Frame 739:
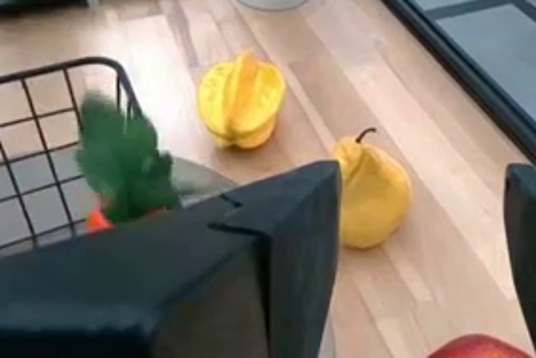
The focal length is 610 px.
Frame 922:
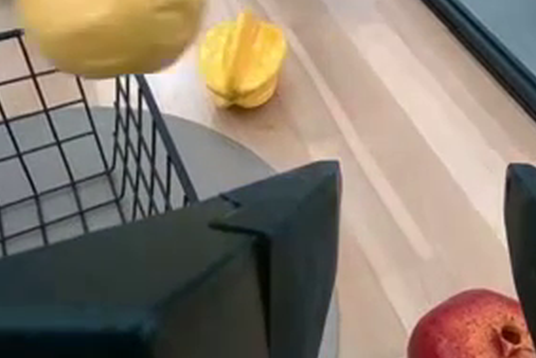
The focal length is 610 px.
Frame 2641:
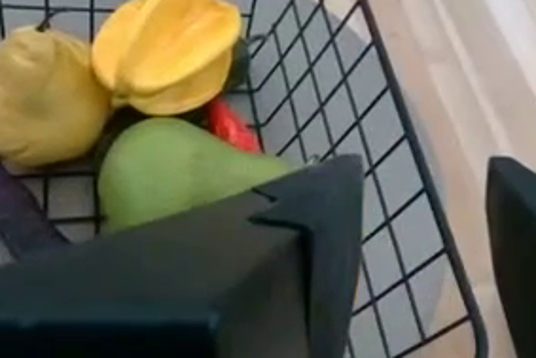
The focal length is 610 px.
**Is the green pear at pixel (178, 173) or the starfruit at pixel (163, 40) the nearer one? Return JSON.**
{"value": "green pear"}

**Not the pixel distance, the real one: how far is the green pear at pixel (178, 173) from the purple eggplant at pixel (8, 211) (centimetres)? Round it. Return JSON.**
{"value_cm": 9}

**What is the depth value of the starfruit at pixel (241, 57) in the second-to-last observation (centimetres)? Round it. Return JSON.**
{"value_cm": 49}

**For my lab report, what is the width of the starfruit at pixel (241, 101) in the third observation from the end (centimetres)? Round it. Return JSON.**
{"value_cm": 8}

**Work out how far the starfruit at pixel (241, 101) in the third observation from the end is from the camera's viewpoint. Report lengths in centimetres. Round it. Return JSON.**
{"value_cm": 50}

